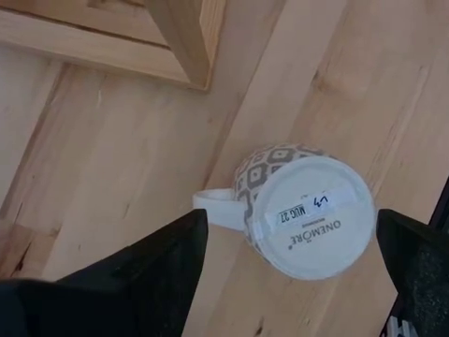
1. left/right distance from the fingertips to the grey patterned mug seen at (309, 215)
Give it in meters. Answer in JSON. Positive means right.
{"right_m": 0.011}
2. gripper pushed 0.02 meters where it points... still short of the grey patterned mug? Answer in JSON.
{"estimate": true}
